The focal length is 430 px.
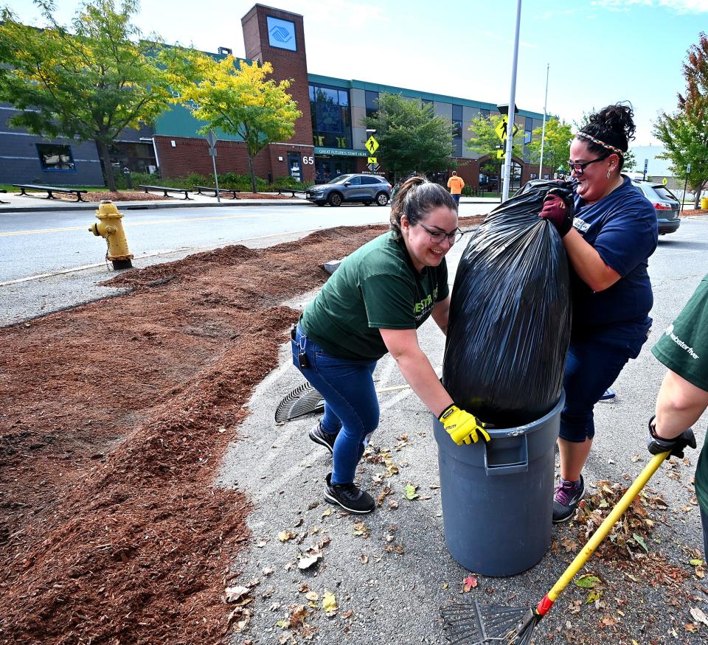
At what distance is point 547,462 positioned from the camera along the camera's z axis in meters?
1.69

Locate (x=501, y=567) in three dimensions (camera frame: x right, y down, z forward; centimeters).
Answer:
(62, 104, 180)

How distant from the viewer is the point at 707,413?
312 cm

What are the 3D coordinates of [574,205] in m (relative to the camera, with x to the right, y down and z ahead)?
(0.91, -0.48, 1.75)

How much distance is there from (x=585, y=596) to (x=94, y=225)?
6.69m

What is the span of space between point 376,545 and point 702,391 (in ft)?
4.94

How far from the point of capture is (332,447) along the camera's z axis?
2.62 meters

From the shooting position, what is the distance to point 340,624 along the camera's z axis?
5.49 ft

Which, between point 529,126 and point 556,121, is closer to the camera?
point 556,121

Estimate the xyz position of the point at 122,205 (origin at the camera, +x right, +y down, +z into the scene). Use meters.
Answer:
(-8.58, -4.34, 15.77)

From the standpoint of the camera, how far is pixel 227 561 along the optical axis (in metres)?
1.93

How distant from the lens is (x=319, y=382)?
2045 millimetres

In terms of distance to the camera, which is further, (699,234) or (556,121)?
(556,121)

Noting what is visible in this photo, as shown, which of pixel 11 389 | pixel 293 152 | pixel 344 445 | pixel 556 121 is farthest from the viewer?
pixel 556 121

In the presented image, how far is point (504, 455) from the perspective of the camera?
1562mm

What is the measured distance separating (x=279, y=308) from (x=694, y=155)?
2245cm

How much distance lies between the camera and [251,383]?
3.60m

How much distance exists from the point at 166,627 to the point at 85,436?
1.63 metres

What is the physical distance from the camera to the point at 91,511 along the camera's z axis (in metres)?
2.12

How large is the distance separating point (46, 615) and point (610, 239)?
102 inches

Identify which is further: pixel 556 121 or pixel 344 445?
pixel 556 121

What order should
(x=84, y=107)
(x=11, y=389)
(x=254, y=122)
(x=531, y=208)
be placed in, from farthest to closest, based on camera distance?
1. (x=254, y=122)
2. (x=84, y=107)
3. (x=11, y=389)
4. (x=531, y=208)

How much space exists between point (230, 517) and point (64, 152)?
31.1 meters
